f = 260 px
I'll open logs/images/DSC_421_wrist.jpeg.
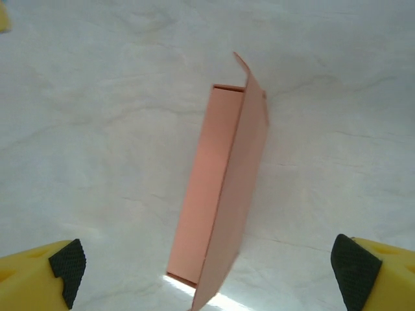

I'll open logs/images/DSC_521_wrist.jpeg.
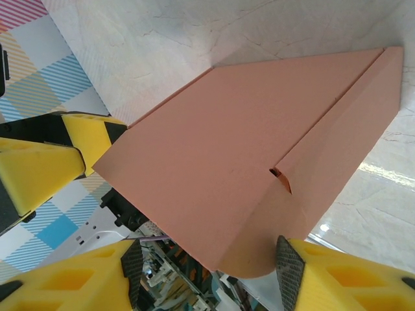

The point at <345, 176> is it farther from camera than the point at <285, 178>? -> yes
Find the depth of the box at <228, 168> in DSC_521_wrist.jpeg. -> It's 114 mm away.
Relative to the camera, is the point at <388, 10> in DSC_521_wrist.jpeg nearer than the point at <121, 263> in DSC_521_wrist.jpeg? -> no
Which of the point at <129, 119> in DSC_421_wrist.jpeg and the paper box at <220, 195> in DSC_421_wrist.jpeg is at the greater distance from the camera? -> That would be the point at <129, 119> in DSC_421_wrist.jpeg.
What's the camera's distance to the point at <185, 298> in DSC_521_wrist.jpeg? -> 2972 mm, roughly.
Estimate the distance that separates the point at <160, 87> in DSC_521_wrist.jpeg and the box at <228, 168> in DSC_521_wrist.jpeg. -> I'd say 267 mm.
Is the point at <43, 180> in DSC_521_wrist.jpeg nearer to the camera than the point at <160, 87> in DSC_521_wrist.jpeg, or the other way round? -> Should be the point at <43, 180> in DSC_521_wrist.jpeg.
